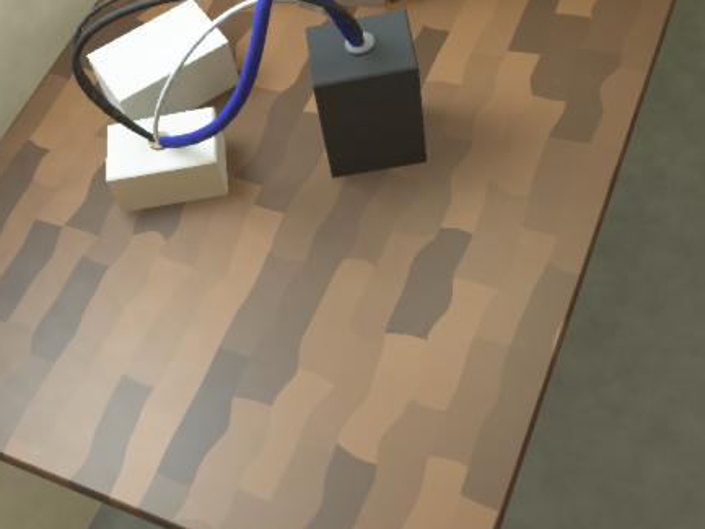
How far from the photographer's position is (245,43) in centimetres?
117.6

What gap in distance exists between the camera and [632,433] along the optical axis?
5.751 ft

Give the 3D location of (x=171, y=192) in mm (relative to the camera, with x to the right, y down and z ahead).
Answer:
(-188, -74, 1042)

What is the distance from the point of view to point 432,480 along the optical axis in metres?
0.868

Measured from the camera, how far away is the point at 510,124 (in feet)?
3.493

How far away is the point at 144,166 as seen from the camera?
3.331ft

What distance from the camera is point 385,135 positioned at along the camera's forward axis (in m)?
1.006

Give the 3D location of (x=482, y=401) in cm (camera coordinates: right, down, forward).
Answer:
(11.3, 11.9, 90.2)

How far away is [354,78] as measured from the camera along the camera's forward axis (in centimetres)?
93.4

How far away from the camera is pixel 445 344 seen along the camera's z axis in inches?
36.86

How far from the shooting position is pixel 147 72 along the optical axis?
3.528 ft

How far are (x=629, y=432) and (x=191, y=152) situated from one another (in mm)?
1044

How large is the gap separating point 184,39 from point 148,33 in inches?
1.79

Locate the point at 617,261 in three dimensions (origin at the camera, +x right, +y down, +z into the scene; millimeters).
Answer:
(490, -6, 1935)
